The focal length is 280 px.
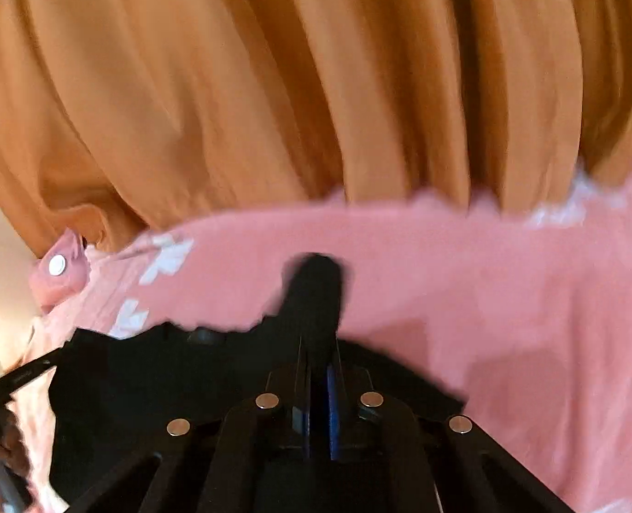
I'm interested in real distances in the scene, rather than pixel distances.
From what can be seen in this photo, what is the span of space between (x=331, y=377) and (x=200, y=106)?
33.5 cm

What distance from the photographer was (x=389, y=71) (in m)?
0.249

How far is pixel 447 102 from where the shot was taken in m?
0.241

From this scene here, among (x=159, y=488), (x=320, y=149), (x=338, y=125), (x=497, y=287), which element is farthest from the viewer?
(x=320, y=149)

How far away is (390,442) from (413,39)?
0.323m

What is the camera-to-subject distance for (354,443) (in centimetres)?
6.4

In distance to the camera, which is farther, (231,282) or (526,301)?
(231,282)

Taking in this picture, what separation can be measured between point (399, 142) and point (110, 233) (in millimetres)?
523

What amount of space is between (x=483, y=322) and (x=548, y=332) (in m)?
0.067

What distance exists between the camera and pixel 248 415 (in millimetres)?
70

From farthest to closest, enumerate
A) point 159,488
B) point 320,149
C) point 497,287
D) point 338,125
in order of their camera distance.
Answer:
point 320,149 > point 338,125 > point 497,287 > point 159,488

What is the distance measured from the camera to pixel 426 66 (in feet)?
0.752

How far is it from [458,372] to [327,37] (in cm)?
32.3

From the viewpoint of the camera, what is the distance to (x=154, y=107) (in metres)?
0.284

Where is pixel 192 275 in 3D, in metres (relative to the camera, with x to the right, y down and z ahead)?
(-0.176, 0.026, 0.376)

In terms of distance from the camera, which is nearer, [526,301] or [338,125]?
[526,301]

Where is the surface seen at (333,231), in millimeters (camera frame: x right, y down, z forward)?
(22, -31, 351)

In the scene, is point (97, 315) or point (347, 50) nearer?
point (347, 50)

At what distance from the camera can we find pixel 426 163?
13.31 inches

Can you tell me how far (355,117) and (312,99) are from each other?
64 mm

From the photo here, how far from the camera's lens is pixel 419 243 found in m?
0.302

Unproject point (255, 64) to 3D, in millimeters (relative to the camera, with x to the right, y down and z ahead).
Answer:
(-66, -212, 255)

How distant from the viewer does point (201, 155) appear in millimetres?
356
